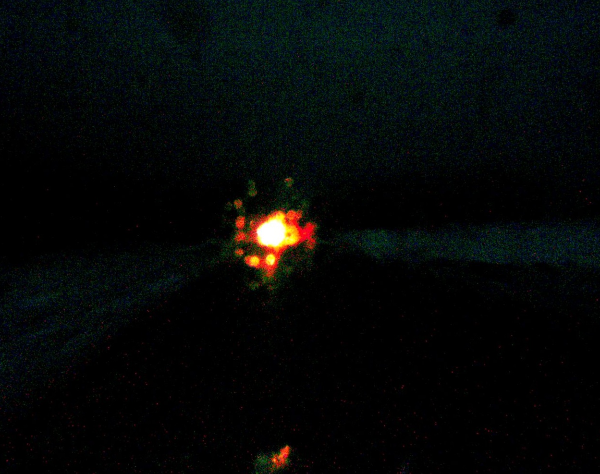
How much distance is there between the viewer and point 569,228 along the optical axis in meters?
42.3

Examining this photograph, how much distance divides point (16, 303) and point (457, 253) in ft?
66.9

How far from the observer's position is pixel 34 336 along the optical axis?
8.57 m

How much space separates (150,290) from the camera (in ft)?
46.5

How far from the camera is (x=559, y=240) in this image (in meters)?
28.2

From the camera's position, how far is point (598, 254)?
60.4 feet

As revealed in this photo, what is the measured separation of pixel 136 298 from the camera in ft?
41.3

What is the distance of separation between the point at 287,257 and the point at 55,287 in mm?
12200

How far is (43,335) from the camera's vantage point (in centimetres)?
827

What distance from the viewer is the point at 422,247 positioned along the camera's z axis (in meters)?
31.0

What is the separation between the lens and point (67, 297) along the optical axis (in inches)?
631

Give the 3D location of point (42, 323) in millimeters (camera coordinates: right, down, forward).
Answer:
(-6274, 2119, 10234)

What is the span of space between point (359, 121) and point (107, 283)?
68.2 feet

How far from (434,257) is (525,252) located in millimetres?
4480

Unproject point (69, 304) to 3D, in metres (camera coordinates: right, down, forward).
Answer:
(-7.72, 2.27, 14.13)

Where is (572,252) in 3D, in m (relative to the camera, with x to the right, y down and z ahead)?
(11.29, 0.65, 19.20)
